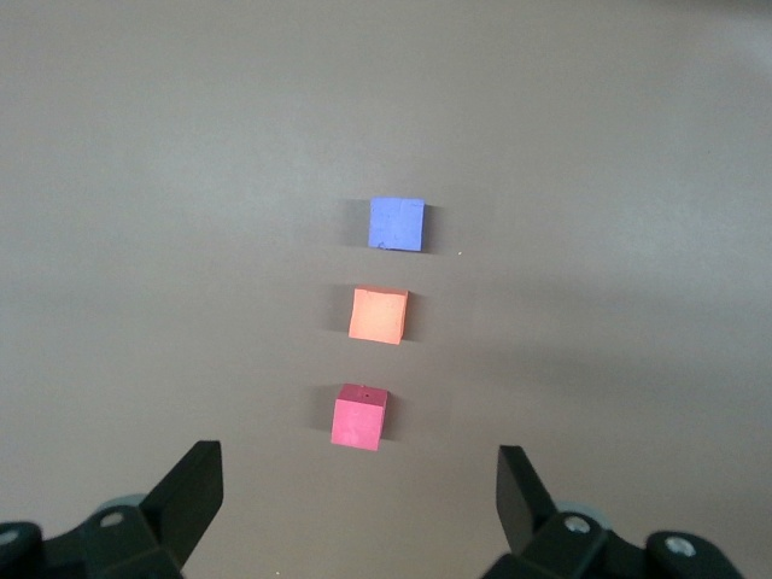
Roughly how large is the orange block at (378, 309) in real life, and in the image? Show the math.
Physical size ≈ 6.4 cm
Endpoints: (375, 340), (382, 287)
Apparent size = √((382 − 375)² + (340 − 287)²) = 53 px
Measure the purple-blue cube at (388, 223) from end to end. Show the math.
Physical size ≈ 5.9 cm
Endpoints: (370, 222), (421, 225)
Apparent size = √((421 − 370)² + (225 − 222)²) = 51 px
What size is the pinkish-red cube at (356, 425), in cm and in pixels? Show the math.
Physical size ≈ 7.7 cm
Endpoints: (353, 447), (363, 386)
Apparent size = √((363 − 353)² + (447 − 386)²) = 62 px
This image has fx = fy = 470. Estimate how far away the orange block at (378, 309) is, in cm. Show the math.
Depth = focal length × physical size / apparent size = 470 × 6.4 / 53 = 56.8 cm
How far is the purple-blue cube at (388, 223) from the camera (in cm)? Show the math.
Depth = focal length × physical size / apparent size = 470 × 5.9 / 51 = 54.4 cm
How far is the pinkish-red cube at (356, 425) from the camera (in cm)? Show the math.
Depth = focal length × physical size / apparent size = 470 × 7.7 / 62 = 58.4 cm
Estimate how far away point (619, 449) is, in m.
0.62
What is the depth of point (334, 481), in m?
0.66
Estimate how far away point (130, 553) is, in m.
0.09
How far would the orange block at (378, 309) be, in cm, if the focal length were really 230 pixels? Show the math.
Depth = focal length × physical size / apparent size = 230 × 6.4 / 53 = 27.8 cm
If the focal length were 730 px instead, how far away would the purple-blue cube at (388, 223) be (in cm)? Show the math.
Depth = focal length × physical size / apparent size = 730 × 5.9 / 51 = 84.5 cm
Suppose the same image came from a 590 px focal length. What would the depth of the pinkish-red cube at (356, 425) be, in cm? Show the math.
Depth = focal length × physical size / apparent size = 590 × 7.7 / 62 = 73.3 cm
